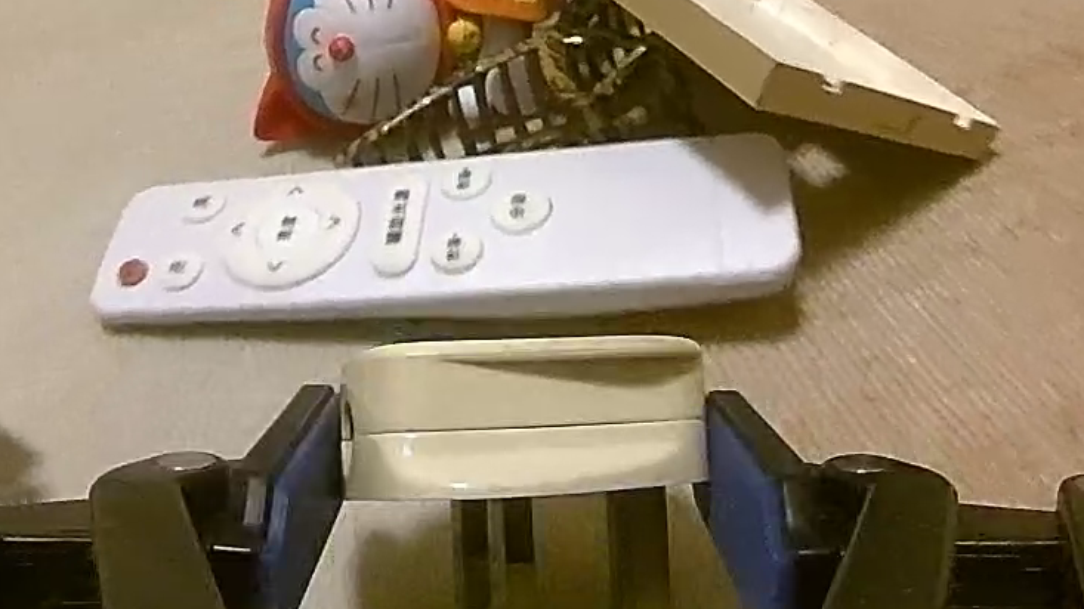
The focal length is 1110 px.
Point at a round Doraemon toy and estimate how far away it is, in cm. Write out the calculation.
Location: (355, 16)
Edge pixels: (266, 35), (447, 40)
Apparent size = sqrt((447 - 266)^2 + (40 - 35)^2) = 181 px
Actual size: about 4.2 cm
Distance = focal length * actual size / apparent size = 1110 * 4.2 / 181 = 25.8 cm
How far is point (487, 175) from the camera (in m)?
0.223
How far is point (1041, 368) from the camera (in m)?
0.194
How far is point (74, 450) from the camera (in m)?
0.199
